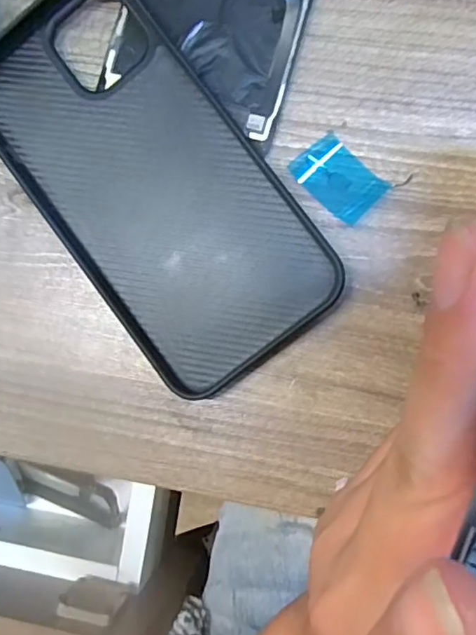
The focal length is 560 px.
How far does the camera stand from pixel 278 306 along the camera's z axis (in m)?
0.22

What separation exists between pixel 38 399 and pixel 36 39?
0.477 ft

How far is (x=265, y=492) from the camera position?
219 mm

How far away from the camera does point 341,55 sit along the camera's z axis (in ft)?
0.73

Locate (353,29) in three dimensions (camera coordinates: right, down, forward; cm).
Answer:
(4.6, -11.4, 22.2)

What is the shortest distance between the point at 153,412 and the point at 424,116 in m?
0.16

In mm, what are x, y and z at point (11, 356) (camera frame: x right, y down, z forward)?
(-94, 16, 235)

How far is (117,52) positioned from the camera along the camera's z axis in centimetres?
23.2

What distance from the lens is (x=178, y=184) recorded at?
226mm

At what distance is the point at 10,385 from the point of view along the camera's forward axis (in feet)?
0.77

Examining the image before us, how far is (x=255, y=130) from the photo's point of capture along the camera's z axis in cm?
22.2

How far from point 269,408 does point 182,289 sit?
0.06 m

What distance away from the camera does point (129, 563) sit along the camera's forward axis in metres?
0.40

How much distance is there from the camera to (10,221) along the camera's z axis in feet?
0.78

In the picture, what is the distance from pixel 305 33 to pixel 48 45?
10.3 cm

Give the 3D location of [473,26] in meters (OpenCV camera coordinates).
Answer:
(0.092, -0.113, 0.217)

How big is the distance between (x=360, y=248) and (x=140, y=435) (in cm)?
11.5

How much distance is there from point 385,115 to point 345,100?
0.055ft
